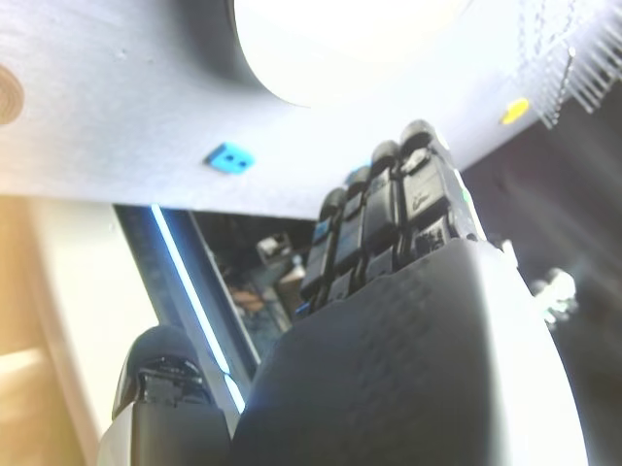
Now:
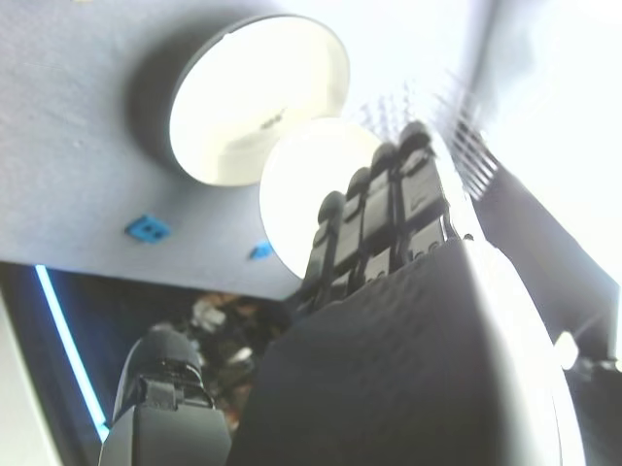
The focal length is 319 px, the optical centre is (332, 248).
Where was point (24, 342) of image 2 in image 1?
[142, 266]
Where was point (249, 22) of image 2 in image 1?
out of view
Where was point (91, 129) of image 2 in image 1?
[133, 30]
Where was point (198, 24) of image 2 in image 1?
out of view
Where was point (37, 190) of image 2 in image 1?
[96, 121]
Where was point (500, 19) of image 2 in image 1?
out of view
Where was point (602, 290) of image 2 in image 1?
out of view
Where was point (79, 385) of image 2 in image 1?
[192, 306]
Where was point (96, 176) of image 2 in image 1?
[157, 97]
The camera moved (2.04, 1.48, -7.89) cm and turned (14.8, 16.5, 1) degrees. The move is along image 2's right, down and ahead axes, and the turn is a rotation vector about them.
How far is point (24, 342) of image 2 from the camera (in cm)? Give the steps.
Same point in image 1: (142, 266)
Lens distortion: too large to triangulate
Depth ≈ 46.4 cm
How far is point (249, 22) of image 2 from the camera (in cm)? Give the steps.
Same point in image 1: out of view, so can't triangulate
Depth ≈ 22.3 cm
